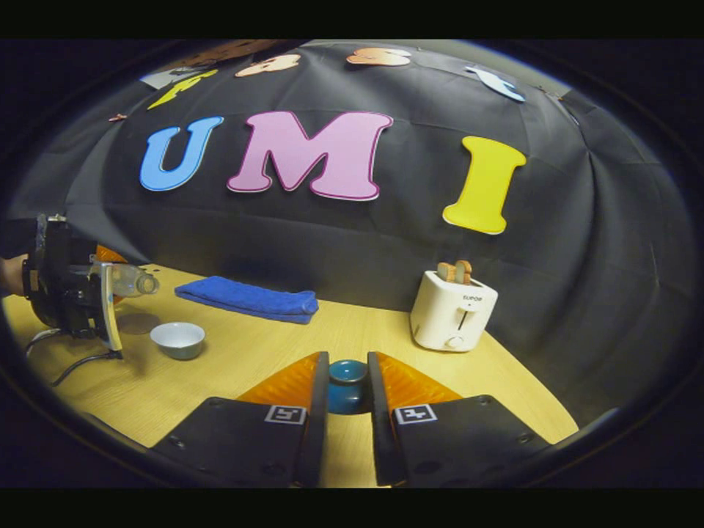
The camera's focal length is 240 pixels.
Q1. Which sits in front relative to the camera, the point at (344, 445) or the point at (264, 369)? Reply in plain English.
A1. The point at (344, 445) is nearer the lens.

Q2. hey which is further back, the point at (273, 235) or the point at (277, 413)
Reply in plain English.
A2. The point at (273, 235) is further.

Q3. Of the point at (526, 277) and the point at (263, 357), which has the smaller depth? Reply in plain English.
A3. The point at (263, 357) sits closer.

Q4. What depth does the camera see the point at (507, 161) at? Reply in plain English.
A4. Approximately 18.1 inches.

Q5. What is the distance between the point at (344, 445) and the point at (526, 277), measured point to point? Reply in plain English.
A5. They're about 24.1 inches apart.

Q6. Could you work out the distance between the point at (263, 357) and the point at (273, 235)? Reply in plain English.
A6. 14.5 inches

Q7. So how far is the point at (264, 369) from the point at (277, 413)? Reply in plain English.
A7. Close to 10.6 inches.

